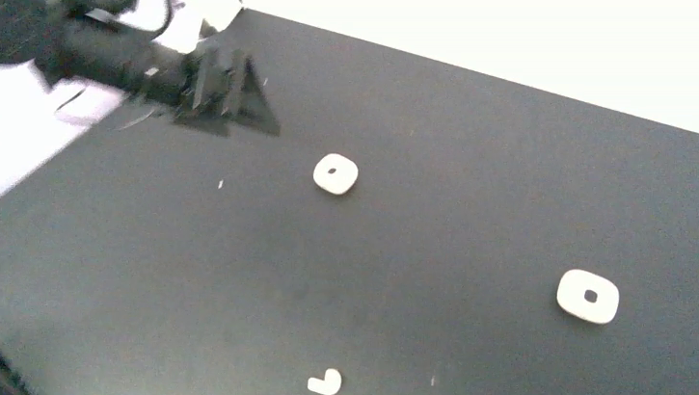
Prompt: distance from camera to the surface at (x=78, y=276)? Answer in a sentence.
Response: The camera sees the surface at (x=78, y=276) at a depth of 489 mm.

Prompt: Which has the larger distance to the camera, the surface at (x=485, y=297) or the surface at (x=296, y=10)? Answer in a sentence.
Response: Of the two, the surface at (x=485, y=297) and the surface at (x=296, y=10), the farther is the surface at (x=296, y=10).

Prompt: Depth reading at the surface at (x=158, y=264)? Answer in a sentence.
Response: The surface at (x=158, y=264) has a depth from the camera of 494 mm.

Prompt: How much distance separates the camera from the surface at (x=586, y=169)? Answer in a sentence.
Response: Looking through the camera, the surface at (x=586, y=169) is about 558 mm away.

Prompt: Quick check: how far is the surface at (x=485, y=297) from the surface at (x=112, y=272)? Answer in a sentence.
Response: The estimated distance from the surface at (x=112, y=272) to the surface at (x=485, y=297) is 438 mm.

